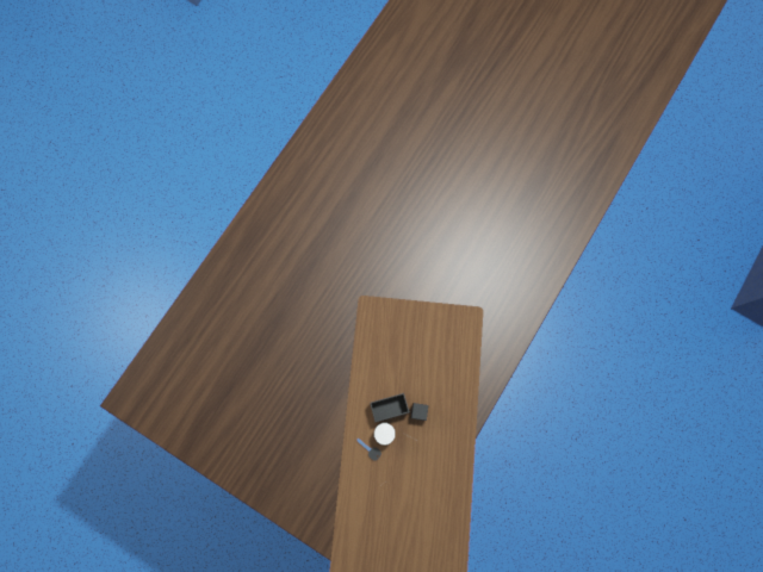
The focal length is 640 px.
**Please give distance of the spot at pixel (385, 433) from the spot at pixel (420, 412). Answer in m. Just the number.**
0.073

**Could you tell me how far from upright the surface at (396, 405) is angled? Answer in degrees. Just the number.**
89

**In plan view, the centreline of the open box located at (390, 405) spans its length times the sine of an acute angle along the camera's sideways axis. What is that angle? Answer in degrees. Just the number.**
70

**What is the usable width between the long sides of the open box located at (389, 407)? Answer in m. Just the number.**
0.033

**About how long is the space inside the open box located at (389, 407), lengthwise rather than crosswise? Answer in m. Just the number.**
0.061

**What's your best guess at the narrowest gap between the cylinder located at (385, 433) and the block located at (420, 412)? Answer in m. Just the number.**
0.038

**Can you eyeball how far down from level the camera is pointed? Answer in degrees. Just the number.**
77

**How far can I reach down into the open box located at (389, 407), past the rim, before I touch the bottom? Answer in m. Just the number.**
0.033

